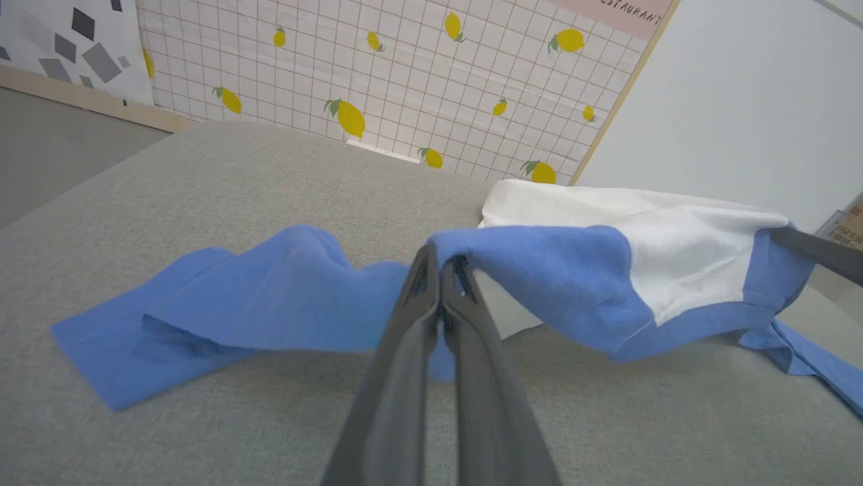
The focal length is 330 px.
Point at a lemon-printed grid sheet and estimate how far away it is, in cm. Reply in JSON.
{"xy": [472, 85], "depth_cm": 85.9}
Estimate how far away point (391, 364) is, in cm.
6.4
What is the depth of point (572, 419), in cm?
21.4
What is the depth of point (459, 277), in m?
0.093
